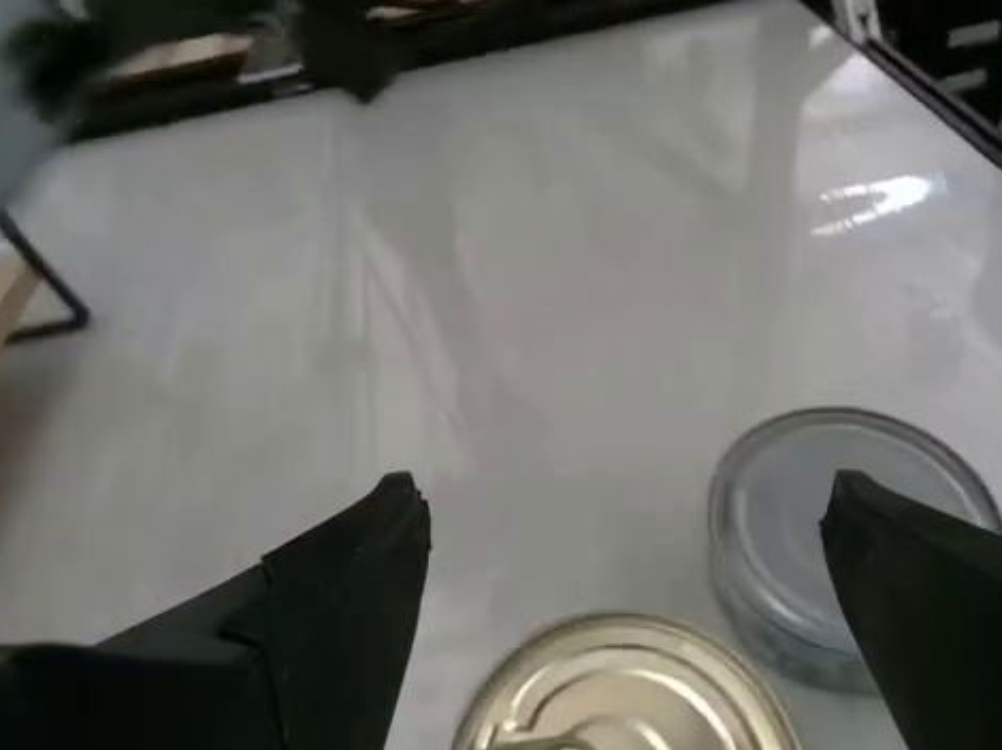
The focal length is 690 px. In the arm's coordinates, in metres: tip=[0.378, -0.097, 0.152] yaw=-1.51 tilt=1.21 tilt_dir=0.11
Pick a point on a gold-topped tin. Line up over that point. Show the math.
Gold-topped tin: at (619, 693)
Spot straight below the gripper: (652, 739)
Gap right in the image ≈ -0.006 m
Gap up in the image ≈ 0.010 m
Image right, in the arm's axes = (cos(yaw), sin(yaw)) = (cos(-1.51), sin(-1.51)) = (0.061, -0.998)
Image up, in the arm's axes = (-sin(yaw), cos(yaw)) = (0.998, 0.061)
Move = gap right · image right + gap up · image up = -0.006 · (0.061, -0.998) + 0.010 · (0.998, 0.061) = (0.010, 0.007) m
New position = tip + move = (0.378, -0.097) + (0.010, 0.007) = (0.388, -0.090) m
Distance to move = √(0.010² + 0.007²) = 0.012 m
Already lined up (within 0.02 m)? 0.012 < 0.02, so yes
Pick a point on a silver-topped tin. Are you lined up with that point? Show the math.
Silver-topped tin: at (785, 499)
Spot straight below the gripper: (652, 739)
Gap right in the image ≈ 0.049 m
Gap up in the image ≈ 0.070 m
Image right, in the arm's axes = (cos(yaw), sin(yaw)) = (cos(-1.51), sin(-1.51)) = (0.061, -0.998)
Image up, in the arm's axes = (-sin(yaw), cos(yaw)) = (0.998, 0.061)
Move = gap right · image right + gap up · image up = 0.049 · (0.061, -0.998) + 0.070 · (0.998, 0.061) = (0.073, -0.045) m
New position = tip + move = (0.378, -0.097) + (0.073, -0.045) = (0.451, -0.142) m
Distance to move = √(0.073² + (-0.045)²) = 0.086 m
Lined up (within 0.02 m)? 0.086 ≥ 0.02, so no
